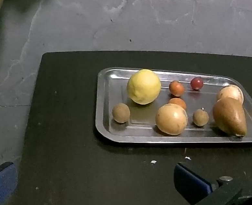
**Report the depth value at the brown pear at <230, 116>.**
Somewhere near 338 mm.

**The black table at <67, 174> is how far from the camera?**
Depth: 275 mm.

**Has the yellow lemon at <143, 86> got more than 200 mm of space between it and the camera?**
Yep.

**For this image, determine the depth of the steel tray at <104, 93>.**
I'd say 394 mm.

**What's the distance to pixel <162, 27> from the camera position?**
That's 559 mm.

